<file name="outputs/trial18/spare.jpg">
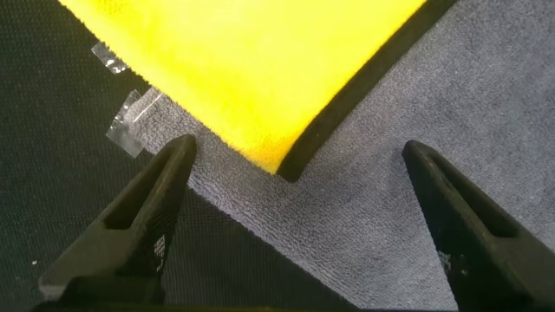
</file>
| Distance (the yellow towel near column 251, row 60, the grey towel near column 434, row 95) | 3 inches. |
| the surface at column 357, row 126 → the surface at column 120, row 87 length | 4 inches. |
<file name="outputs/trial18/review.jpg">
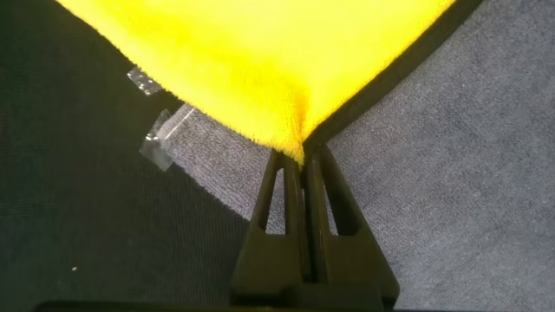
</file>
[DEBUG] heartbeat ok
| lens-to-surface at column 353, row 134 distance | 6 inches. |
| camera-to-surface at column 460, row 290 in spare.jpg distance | 3 inches. |
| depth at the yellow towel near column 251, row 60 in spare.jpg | 5 inches. |
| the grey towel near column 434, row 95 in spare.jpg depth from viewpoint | 5 inches. |
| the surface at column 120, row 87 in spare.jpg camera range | 5 inches. |
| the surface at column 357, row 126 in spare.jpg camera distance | 5 inches. |
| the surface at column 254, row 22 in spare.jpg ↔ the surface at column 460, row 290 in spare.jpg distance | 5 inches. |
